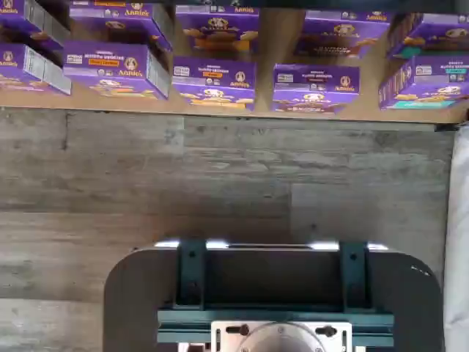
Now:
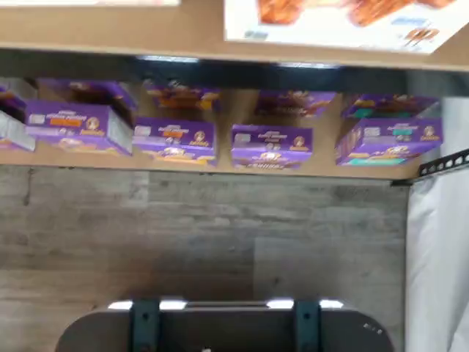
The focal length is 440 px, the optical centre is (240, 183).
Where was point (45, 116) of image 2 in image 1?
[83, 57]
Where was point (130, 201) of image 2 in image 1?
[166, 146]
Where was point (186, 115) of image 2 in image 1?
[223, 56]
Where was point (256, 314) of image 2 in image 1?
[301, 255]
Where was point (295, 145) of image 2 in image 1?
[341, 85]
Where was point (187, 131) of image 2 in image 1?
[227, 72]
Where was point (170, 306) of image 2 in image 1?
[216, 246]
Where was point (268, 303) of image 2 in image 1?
[311, 245]
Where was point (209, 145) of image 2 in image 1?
[251, 86]
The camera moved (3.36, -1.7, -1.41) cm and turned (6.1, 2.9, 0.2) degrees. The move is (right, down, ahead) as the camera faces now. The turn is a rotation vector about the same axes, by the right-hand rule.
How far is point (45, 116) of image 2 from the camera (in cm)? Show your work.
Same point in image 1: (83, 57)
Lens distortion: small
With the camera's turn undone = (83, 57) rotated by (-6.1, -2.9, -0.2) degrees = (61, 105)
Parallax in x = 61 - 45 = 16 px
Pixels from centre = 61 - 240 = -179 px
Depth = (focal length * move right - pixels from centre * move ahead) / parallax = (440 * 3.36 - (-179) * (-1.41)) / 16 = (1478.4 - 252.39) / 16 = 1226.01 / 16 = 76.6 cm
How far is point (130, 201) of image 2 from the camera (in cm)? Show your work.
Same point in image 1: (166, 146)
Lens distortion: small
With the camera's turn undone = (166, 146) rotated by (-6.1, -2.9, -0.2) degrees = (143, 193)
Parallax in x = 143 - 130 = 13 px
Pixels from centre = 143 - 240 = -97 px
Depth = (focal length * move right - pixels from centre * move ahead) / parallax = (440 * 3.36 - (-97) * (-1.41)) / 13 = (1478.4 - 136.77) / 13 = 1341.63 / 13 = 103.2 cm
